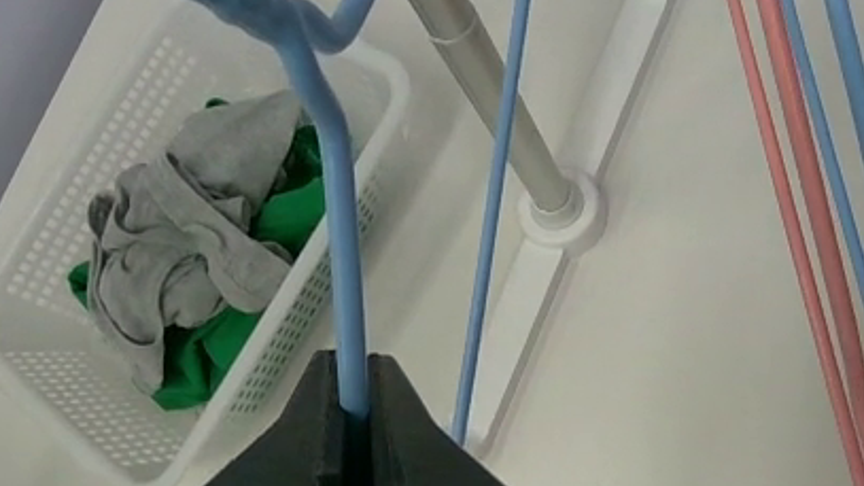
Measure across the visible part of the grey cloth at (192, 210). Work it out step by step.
Real size ≈ 12.8 cm
Opposite edges: (154, 160), (265, 305)
Size in pixels = √((265 - 154)² + (305 - 160)²) = 183 px
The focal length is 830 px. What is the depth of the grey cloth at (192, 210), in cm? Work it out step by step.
Depth = focal length × real size / size in pixels = 830 × 12.8 / 183 = 58.1 cm
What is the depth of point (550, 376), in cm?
55.7
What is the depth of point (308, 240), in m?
0.55
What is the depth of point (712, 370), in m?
0.52
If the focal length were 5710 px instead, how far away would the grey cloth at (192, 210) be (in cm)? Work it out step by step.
Depth = focal length × real size / size in pixels = 5710 × 12.8 / 183 = 399.4 cm
